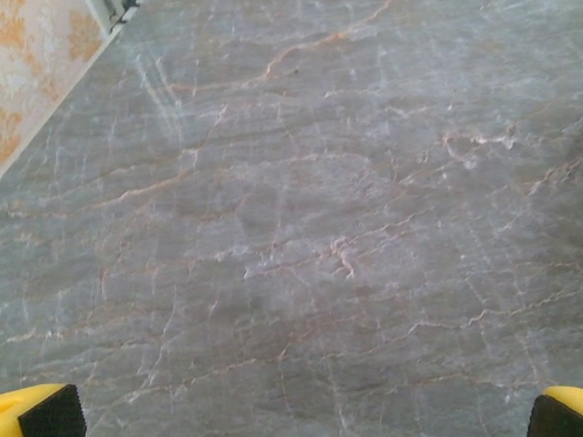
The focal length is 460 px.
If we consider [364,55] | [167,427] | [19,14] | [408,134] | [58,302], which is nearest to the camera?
[167,427]

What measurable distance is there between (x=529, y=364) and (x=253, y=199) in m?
0.148

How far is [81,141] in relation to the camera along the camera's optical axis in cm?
30.2

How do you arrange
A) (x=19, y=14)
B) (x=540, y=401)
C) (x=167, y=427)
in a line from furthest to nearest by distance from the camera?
1. (x=19, y=14)
2. (x=167, y=427)
3. (x=540, y=401)

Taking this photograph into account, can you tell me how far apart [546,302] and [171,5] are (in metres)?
0.371

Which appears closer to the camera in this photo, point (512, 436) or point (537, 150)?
point (512, 436)

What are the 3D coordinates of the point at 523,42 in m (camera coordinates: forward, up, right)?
(0.289, 0.110, 0.146)

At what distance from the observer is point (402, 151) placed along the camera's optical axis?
0.812 ft

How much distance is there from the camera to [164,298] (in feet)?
0.703

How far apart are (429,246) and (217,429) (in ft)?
0.389

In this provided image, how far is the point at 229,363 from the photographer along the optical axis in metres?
0.188

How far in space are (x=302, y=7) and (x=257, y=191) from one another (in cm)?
19.0

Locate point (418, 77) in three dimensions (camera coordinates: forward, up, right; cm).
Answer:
(28.5, 8.6, 7.8)

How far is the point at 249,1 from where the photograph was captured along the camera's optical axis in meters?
0.383

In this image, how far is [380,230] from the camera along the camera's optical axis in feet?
0.715

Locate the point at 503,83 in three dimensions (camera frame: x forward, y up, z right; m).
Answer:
(0.268, 0.079, 0.124)

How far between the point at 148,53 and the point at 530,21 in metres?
0.272

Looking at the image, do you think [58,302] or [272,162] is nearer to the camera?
[58,302]

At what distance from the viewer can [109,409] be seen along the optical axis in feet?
0.605

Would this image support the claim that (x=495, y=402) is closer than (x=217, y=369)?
Yes

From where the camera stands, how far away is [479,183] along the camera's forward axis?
22.5 centimetres

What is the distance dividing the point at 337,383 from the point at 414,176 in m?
0.113

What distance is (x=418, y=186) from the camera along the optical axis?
23.1 cm
